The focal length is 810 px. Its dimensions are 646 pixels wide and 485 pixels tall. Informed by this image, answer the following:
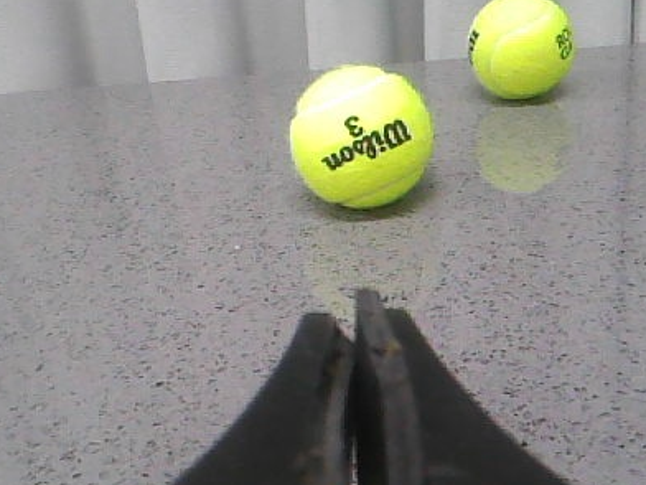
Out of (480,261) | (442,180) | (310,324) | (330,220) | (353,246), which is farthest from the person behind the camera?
(442,180)

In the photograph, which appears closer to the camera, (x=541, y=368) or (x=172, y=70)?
(x=541, y=368)

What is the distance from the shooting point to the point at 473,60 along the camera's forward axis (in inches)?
20.64

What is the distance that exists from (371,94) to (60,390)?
0.605 ft

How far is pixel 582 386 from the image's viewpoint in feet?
0.844

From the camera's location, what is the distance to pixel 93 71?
70.5 centimetres

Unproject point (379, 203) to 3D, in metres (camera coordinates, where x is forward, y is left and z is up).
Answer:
(0.391, -0.028, 0.019)

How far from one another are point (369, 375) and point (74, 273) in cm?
29.8

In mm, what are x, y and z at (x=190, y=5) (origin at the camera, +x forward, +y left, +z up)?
(653, 109, 193)

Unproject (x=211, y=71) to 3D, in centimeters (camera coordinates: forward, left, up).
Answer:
(67.7, 9.4, 14.4)

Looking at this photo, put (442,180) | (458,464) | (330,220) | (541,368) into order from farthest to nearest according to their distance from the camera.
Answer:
(442,180)
(330,220)
(541,368)
(458,464)

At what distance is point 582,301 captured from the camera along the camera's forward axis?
30.2cm

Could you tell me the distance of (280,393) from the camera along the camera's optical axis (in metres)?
0.096

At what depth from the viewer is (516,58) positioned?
0.496 m

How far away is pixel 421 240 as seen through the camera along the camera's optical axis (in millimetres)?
364

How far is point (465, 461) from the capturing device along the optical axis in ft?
0.257

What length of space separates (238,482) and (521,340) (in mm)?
223

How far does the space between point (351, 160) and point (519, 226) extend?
8.2 centimetres

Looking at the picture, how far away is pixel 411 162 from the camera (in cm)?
37.8

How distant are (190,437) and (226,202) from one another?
191 millimetres

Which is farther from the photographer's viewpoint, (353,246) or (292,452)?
(353,246)

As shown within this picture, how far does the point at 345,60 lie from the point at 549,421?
1.519 ft

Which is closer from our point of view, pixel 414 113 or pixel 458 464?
pixel 458 464
